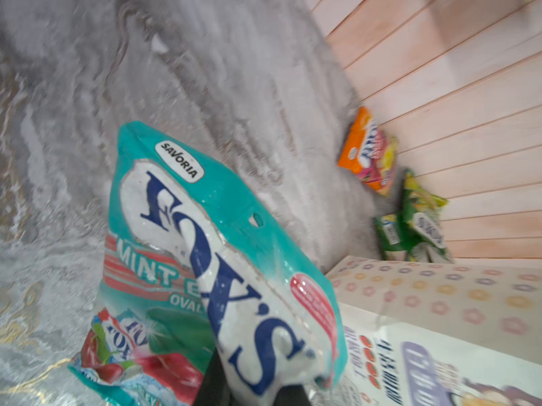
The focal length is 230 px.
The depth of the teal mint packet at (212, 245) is 0.075 m.
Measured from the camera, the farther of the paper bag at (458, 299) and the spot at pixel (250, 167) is the spot at pixel (250, 167).
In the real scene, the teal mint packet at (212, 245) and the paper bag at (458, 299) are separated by 0.261 m, point to point.
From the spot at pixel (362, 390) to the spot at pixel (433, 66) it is 0.480 m.
